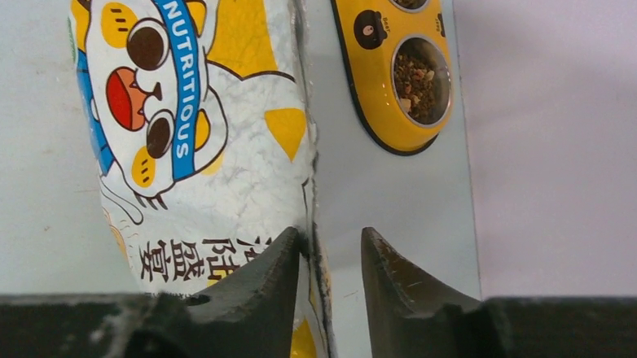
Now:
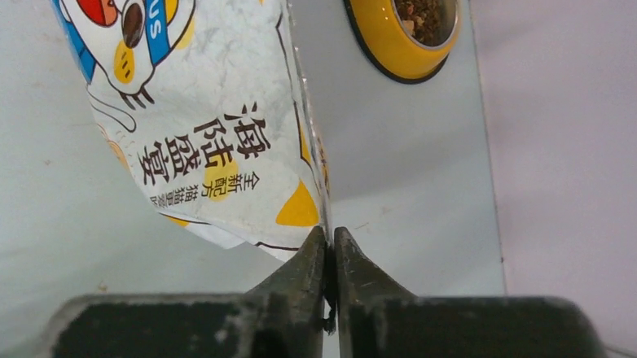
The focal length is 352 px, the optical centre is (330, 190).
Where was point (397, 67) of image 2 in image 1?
[394, 142]
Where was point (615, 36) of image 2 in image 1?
[591, 129]
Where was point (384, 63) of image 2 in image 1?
[382, 137]
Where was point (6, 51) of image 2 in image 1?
[22, 120]
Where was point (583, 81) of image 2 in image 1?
[563, 165]
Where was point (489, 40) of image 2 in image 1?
[477, 116]
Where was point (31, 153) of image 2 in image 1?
[31, 220]
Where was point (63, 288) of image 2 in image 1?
out of view
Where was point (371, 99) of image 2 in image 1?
[368, 170]
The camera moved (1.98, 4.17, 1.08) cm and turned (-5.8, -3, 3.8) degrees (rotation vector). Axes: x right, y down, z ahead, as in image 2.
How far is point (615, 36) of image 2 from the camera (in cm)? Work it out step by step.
Match in image 1: (591, 129)
Lens distortion: small
With the camera's turn undone = (591, 129) rotated by (5.8, 3, -3.8) degrees = (622, 69)
Parallax in y = 69 - 36 = 33 px
Pixels from centre = 69 - 190 = -121 px
Depth = (focal length * move down - pixels from centre * move ahead) / parallax = (352 * 4.17 - (-121) * 1.08) / 33 = (1467.84 - (-130.68)) / 33 = 1598.52 / 33 = 48.4 cm
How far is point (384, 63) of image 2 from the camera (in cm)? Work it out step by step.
Match in image 1: (382, 137)
Lens distortion: small
With the camera's turn undone = (382, 137) rotated by (5.8, 3, -3.8) degrees = (397, 95)
Parallax in y = 95 - 63 = 32 px
Pixels from centre = 95 - 190 = -95 px
Depth = (focal length * move down - pixels from centre * move ahead) / parallax = (352 * 4.17 - (-95) * 1.08) / 32 = (1467.84 - (-102.6)) / 32 = 1570.44 / 32 = 49.1 cm
